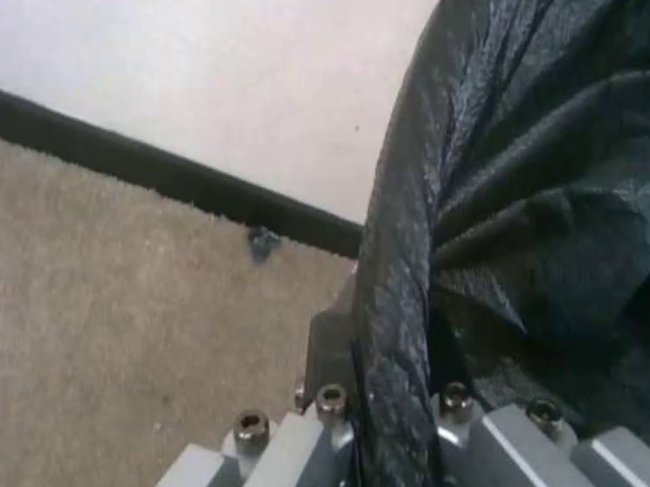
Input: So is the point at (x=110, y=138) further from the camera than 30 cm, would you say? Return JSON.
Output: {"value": true}
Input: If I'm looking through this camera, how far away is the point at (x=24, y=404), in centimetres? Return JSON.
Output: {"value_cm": 40.1}
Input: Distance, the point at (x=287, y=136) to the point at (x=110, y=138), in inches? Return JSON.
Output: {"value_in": 8.1}
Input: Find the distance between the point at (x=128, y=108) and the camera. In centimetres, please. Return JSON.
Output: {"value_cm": 48.6}
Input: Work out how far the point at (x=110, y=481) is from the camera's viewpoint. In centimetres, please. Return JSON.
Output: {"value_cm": 39.9}
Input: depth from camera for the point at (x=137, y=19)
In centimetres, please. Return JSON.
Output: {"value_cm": 41.8}
